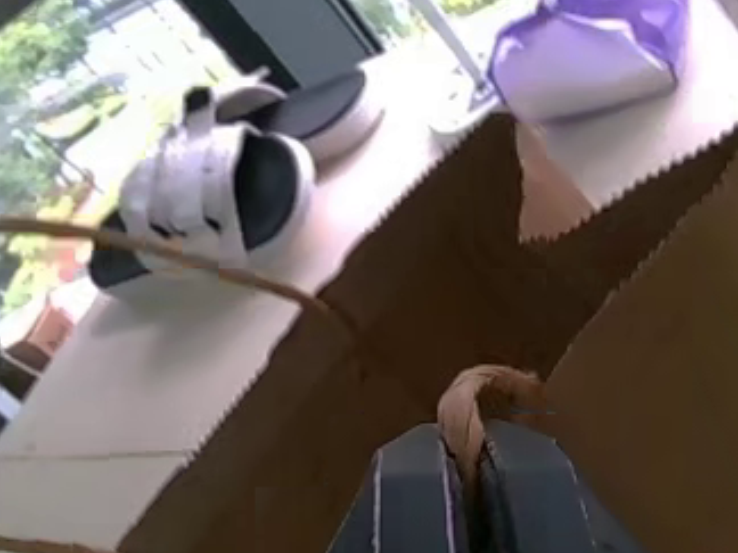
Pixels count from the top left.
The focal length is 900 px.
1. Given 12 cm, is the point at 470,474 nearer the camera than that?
Yes
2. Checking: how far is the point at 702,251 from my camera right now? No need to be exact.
Around 13 cm
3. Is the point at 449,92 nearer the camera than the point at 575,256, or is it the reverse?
The point at 575,256
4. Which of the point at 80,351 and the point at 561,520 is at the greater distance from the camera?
The point at 80,351
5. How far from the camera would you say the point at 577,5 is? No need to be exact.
Around 45 cm
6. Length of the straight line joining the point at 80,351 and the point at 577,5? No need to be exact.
Around 47 cm
